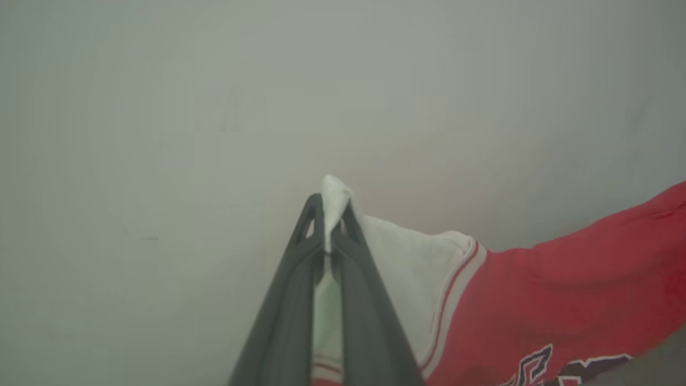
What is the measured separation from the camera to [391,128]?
317 millimetres

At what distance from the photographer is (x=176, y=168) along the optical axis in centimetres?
27.2

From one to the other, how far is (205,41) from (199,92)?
0.05 meters

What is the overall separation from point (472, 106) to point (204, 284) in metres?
0.39

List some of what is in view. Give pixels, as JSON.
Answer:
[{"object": "white sleeve", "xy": [406, 258]}]

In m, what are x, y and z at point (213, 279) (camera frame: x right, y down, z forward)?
(-0.157, 0.104, 0.330)

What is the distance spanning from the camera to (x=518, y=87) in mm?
342

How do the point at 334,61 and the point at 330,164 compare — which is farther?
the point at 330,164

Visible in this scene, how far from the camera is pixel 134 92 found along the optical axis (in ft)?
0.78

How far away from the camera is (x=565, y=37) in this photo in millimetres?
333

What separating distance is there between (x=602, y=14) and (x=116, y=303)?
709mm

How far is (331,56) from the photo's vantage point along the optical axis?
0.890ft

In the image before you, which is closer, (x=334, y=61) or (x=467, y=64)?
(x=334, y=61)

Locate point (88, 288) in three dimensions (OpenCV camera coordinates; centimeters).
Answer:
(-28.8, 10.8, 29.5)

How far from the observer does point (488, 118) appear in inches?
13.66

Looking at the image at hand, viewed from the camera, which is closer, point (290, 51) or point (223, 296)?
point (290, 51)

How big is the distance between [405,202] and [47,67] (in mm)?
389

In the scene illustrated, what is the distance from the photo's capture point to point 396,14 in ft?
0.89
